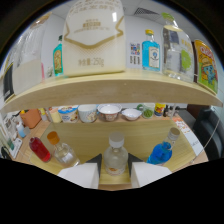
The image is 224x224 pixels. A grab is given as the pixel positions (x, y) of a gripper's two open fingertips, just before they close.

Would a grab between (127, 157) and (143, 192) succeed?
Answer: No

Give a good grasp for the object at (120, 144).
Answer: [[99, 166], [131, 138]]

